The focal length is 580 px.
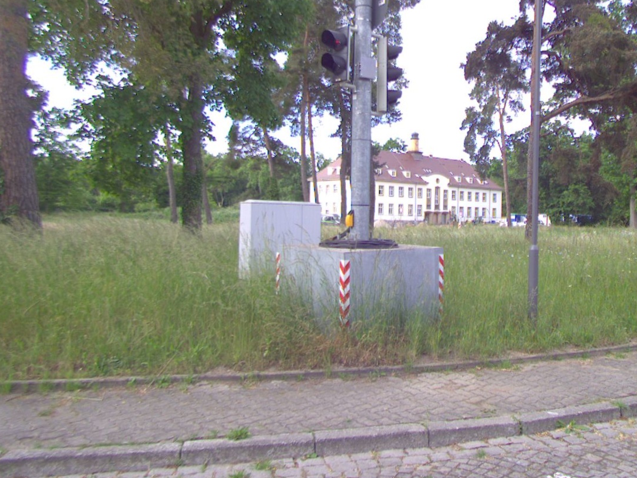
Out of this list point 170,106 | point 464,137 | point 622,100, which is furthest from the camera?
point 464,137

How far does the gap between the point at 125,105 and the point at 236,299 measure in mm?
11611

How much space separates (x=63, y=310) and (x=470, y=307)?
428 centimetres

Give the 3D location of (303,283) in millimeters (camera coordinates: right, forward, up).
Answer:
(-142, 6203, -451)

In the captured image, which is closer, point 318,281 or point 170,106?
point 318,281

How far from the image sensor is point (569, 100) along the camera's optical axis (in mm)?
18941

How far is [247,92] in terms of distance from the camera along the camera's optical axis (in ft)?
63.3

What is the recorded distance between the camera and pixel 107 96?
53.1 ft

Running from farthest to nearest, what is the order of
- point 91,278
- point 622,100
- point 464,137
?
point 464,137, point 622,100, point 91,278

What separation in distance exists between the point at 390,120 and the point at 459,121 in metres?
14.1

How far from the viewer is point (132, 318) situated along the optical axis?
6143 millimetres

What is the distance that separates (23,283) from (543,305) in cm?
563

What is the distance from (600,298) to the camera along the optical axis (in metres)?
6.95

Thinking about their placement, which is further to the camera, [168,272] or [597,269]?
[597,269]

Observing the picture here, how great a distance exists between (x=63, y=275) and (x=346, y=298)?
347 centimetres

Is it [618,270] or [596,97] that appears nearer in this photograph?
[618,270]

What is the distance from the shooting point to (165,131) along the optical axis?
66.6 ft

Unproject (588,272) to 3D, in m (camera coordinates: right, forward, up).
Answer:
(3.74, 7.66, -0.46)

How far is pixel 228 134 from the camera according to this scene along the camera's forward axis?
190 ft

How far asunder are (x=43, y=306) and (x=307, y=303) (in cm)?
242

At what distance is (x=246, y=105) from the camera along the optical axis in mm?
19487

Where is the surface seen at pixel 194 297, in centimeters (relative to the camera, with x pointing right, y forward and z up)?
(-126, 633, -58)

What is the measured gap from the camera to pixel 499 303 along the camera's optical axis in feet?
22.1
